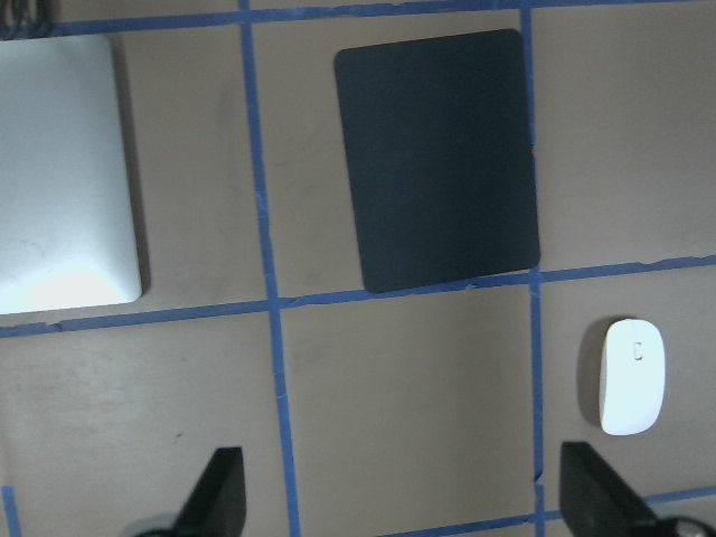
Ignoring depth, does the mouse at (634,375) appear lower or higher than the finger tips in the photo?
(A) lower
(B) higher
(B)
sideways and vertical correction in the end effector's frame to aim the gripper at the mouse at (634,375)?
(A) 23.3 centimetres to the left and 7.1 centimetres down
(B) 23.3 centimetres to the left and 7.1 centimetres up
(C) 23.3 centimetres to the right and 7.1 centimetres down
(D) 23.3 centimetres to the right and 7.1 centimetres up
(C)
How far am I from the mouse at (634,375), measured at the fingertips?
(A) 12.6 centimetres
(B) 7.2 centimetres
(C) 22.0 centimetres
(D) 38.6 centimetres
(D)
